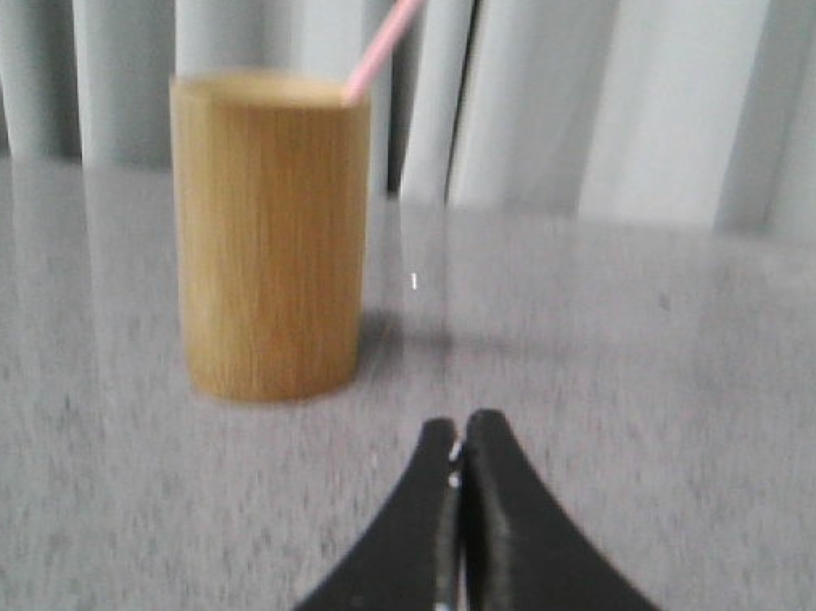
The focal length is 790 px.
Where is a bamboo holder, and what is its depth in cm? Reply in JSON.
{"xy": [271, 155], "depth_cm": 30.5}
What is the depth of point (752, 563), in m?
0.27
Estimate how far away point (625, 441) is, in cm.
34.0
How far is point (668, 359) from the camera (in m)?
0.42
